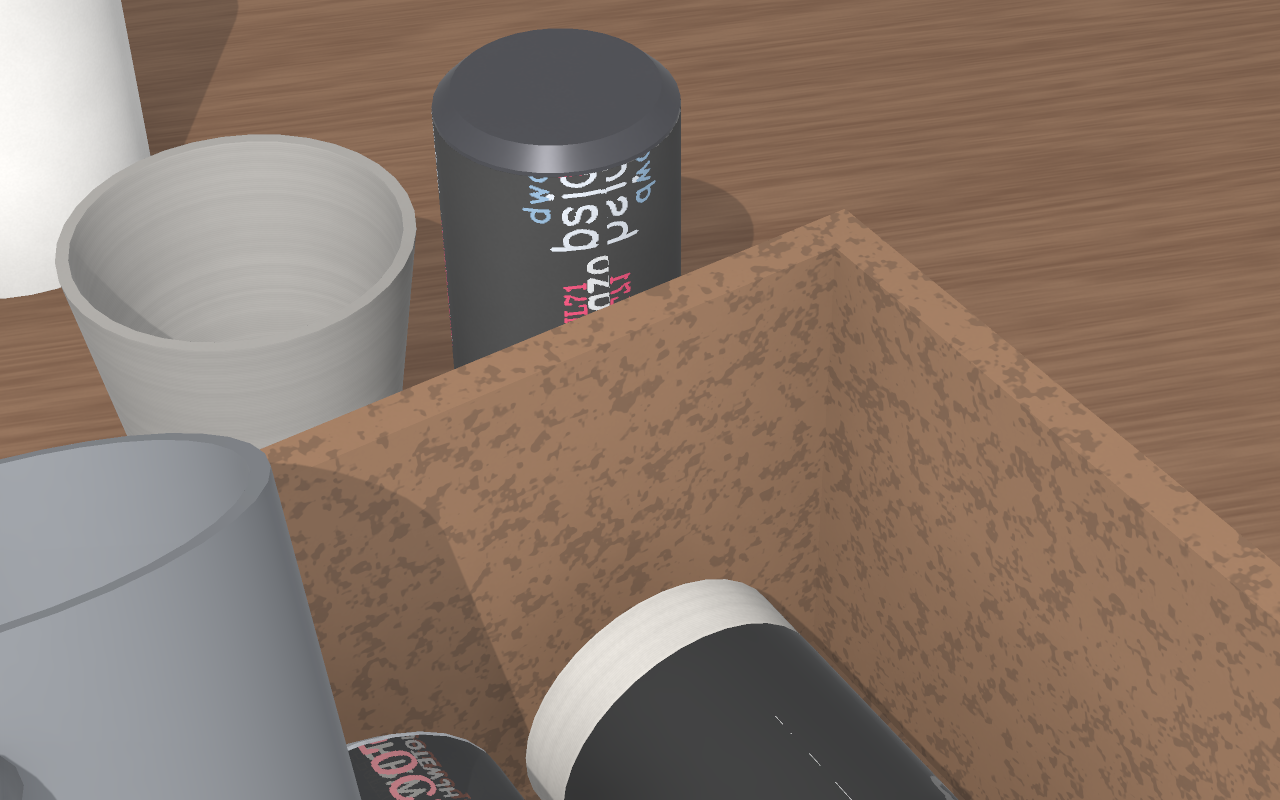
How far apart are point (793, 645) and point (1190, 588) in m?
0.090

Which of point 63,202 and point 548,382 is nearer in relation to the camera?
point 548,382

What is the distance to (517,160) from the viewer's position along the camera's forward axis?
1.498 feet

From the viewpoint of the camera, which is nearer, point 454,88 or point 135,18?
point 454,88

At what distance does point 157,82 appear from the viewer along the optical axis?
719 millimetres

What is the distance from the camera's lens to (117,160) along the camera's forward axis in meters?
0.634

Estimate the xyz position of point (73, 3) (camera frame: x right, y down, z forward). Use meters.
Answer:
(-0.151, -0.106, 0.596)

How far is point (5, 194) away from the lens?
614 millimetres

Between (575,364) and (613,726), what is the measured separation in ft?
0.236

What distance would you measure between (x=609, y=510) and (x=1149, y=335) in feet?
0.721

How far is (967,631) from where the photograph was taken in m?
0.464

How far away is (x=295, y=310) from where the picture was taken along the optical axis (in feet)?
1.875

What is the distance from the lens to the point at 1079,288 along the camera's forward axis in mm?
634

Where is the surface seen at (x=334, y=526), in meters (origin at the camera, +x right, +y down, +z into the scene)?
(-0.057, 0.024, 0.417)

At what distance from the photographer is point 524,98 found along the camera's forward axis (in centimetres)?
46.9

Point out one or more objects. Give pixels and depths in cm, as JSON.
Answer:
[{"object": "cup", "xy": [239, 278], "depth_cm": 56.6}]

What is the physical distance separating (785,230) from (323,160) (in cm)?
16.3

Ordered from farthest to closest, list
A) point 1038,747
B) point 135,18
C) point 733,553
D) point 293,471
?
point 135,18 → point 733,553 → point 1038,747 → point 293,471
